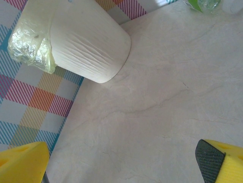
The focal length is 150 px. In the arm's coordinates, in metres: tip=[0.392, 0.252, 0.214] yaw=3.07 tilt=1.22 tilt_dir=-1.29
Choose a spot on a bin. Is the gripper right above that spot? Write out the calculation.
Bin: pixel (87, 42)
Going straight down, the gripper lands at: (221, 175)
Offset right in the picture ~ -0.175 m
Offset up in the picture ~ 0.326 m
Picture right, in the arm's axes = (cos(yaw), sin(yaw)) = (cos(3.07), sin(3.07)) = (-0.997, 0.072)
Picture up, in the arm's axes = (-sin(yaw), cos(yaw)) = (-0.072, -0.997)
Move = offset right * picture right + offset up * picture up = -0.175 * (-0.997, 0.072) + 0.326 * (-0.072, -0.997) = (0.151, -0.338) m
Target = tip + move = (0.392, 0.252) + (0.151, -0.338) = (0.543, -0.086) m
Length of the move = sqrt(0.151**2 + (-0.338)**2) = 0.370 m
Lined up (within 0.02 m)? 0.370 >= 0.02, so no
